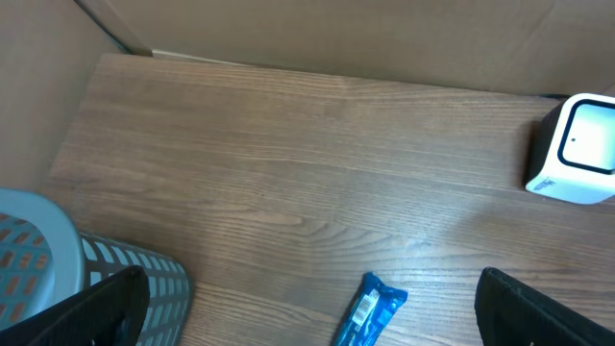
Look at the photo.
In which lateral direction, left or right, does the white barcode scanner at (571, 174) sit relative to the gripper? Right
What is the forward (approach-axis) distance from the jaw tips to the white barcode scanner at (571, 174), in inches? Approximately 11.0 in
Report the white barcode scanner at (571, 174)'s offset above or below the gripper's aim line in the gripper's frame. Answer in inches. Down by 3.9 in
